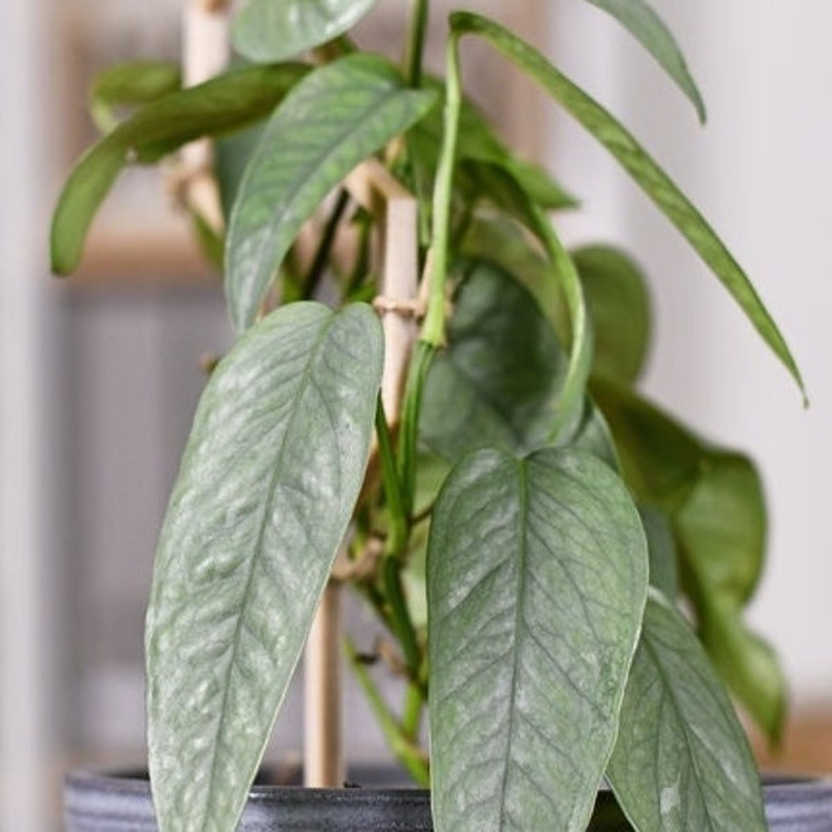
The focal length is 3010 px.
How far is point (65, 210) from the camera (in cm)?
95.6
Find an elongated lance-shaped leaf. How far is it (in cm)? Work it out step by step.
Location: (639, 174)
Endpoints: (470, 13), (803, 393)
Size in the image = √((803 - 470)² + (393 - 13)²) = 505 px
Real size ≈ 14.4 cm
Distance from the camera = focal length · real size / size in the image = 3010 · 14.4 / 505 = 85.8 cm
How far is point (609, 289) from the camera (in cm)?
112.0
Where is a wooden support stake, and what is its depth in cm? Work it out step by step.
Location: (393, 388)
Endpoints: (315, 782), (398, 183)
Size in the image = √((398 - 315)² + (782 - 183)²) = 605 px
Real size ≈ 19.0 cm
Distance from the camera = focal length · real size / size in the image = 3010 · 19.0 / 605 = 94.5 cm
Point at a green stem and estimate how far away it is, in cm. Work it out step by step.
Location: (444, 203)
Endpoints: (433, 344), (458, 36)
Size in the image = √((458 - 433)² + (344 - 36)²) = 309 px
Real size ≈ 9.1 cm
Distance from the camera = focal length · real size / size in the image = 3010 · 9.1 / 309 = 88.6 cm
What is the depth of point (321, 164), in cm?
86.6
